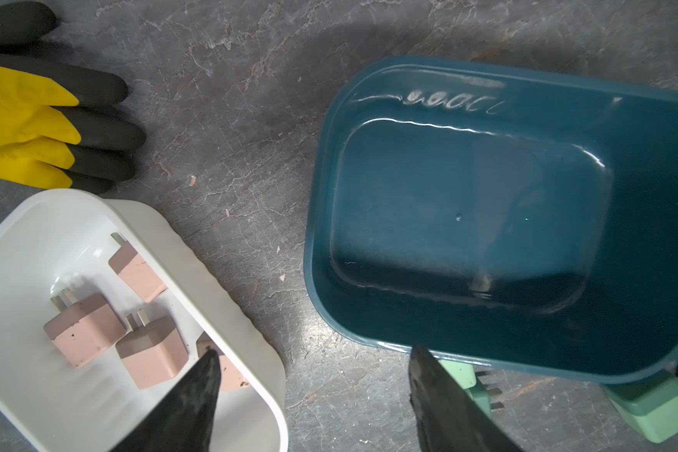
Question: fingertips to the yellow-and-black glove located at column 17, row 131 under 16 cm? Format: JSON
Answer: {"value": false}

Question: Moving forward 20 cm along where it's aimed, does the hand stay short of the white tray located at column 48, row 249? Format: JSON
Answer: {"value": false}

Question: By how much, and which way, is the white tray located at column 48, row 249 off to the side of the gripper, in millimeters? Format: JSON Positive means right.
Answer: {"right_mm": -216}

